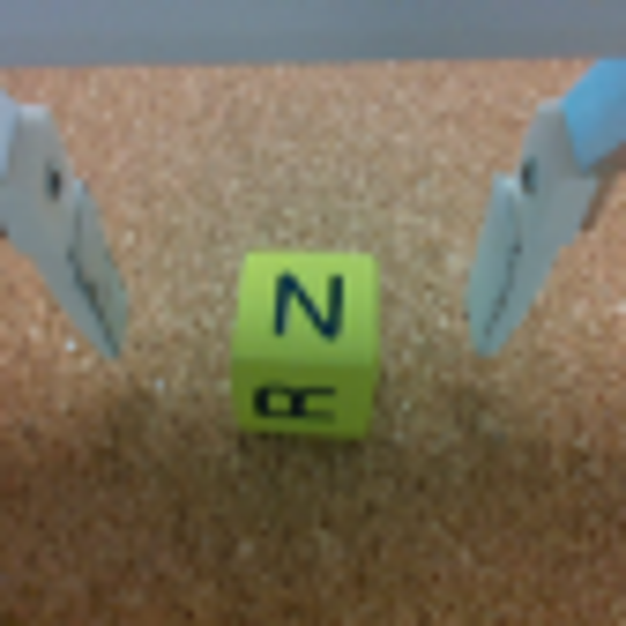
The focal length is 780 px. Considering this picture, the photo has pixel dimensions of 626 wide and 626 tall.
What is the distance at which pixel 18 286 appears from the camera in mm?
238

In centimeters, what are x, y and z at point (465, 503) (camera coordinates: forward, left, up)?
(19.6, -3.6, -4.7)

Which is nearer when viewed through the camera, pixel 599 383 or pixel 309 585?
pixel 309 585

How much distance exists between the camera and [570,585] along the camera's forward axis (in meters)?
0.184

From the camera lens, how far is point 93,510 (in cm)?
19.5

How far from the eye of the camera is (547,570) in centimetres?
18.6

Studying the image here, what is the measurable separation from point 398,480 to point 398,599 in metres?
0.030

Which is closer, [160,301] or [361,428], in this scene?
[361,428]

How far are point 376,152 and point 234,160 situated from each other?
0.165ft

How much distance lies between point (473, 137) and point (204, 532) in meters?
0.171

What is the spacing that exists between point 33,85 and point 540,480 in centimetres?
23.3

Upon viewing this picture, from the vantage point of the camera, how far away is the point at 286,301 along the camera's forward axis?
185mm

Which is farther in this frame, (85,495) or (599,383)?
(599,383)

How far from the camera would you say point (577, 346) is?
22.6cm

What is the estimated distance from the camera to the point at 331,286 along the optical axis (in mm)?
187

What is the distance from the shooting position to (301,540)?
190mm

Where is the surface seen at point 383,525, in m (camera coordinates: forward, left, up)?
(0.193, -0.015, -0.052)
